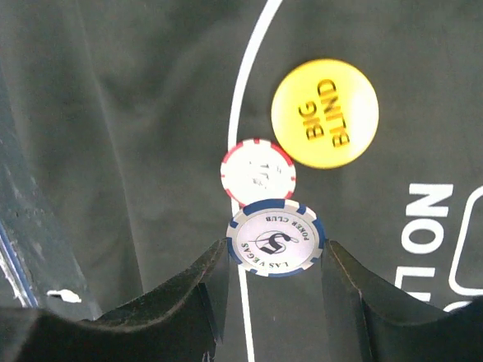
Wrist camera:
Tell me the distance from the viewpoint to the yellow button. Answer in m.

0.165 meters

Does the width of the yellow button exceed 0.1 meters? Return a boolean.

False

